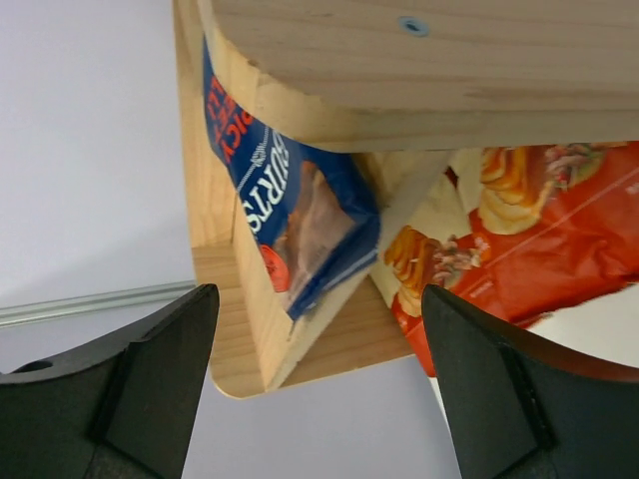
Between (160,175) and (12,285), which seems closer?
(160,175)

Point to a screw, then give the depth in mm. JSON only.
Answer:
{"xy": [410, 25], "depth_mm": 114}

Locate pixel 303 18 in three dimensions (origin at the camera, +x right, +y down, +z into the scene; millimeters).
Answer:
(-6, -62, 107)

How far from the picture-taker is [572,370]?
0.070 m

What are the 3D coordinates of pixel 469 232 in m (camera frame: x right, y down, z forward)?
(0.134, -0.011, 0.357)

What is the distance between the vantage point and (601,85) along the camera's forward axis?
117 mm

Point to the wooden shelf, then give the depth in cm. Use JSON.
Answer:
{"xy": [429, 75], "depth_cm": 10.3}

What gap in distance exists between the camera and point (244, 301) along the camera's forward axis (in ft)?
1.523

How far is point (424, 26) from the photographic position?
0.379 ft

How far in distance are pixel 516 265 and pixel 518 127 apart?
0.207m

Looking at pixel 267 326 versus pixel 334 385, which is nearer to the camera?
pixel 267 326

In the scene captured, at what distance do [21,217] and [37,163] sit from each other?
0.122m

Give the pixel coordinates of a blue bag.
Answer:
(291, 214)

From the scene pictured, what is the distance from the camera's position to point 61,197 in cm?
59.0

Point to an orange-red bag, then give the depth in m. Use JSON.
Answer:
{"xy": [543, 239], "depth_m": 0.272}

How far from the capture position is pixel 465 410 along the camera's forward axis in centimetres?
10.8

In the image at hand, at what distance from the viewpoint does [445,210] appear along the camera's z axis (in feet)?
1.236

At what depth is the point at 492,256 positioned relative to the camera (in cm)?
30.7

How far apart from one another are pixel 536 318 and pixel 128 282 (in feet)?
2.647

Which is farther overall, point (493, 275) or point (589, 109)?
point (493, 275)

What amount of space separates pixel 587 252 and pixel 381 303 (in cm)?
28.5
